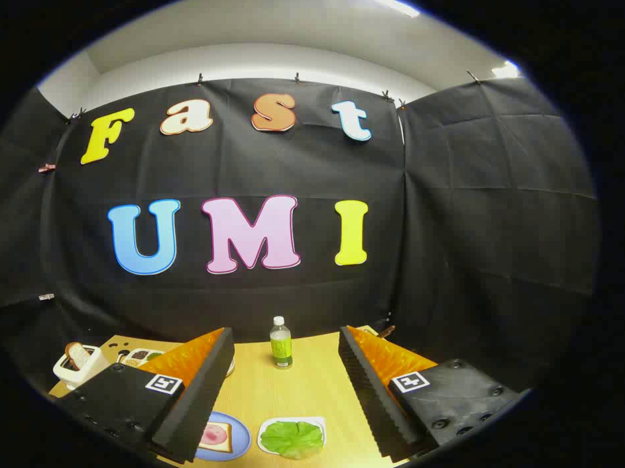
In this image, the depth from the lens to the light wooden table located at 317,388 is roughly 18.1 inches.
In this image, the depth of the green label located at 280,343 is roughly 21.0 inches.
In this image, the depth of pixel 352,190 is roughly 36.2 inches.
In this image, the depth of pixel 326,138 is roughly 34.8 inches.
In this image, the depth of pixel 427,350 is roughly 30.0 inches.
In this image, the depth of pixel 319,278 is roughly 34.4 inches.
